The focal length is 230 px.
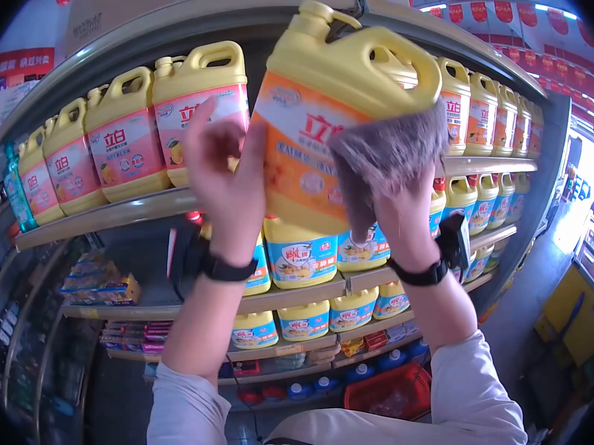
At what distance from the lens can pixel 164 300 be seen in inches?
19.17

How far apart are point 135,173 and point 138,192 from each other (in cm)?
4.0

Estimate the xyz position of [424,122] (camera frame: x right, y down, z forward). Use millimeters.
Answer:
(95, -74, 138)

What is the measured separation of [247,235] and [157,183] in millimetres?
224

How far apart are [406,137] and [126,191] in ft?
1.37

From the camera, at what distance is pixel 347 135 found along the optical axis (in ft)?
0.48

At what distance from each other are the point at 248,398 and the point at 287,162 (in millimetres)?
1235

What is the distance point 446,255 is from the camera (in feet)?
0.71

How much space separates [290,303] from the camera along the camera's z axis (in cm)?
55.2

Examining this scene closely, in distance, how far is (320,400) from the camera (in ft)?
3.49

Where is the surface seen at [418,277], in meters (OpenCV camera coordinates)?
(0.133, 0.060, 0.219)

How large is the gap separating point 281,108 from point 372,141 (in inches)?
3.14

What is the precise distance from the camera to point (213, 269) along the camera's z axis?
8.77 inches

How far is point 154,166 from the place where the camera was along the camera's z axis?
0.31 m

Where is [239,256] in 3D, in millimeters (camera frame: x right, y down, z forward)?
(-59, 34, 227)

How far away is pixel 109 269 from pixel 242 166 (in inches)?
24.20

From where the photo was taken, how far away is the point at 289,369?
803mm

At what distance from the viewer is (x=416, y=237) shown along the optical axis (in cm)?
19.3
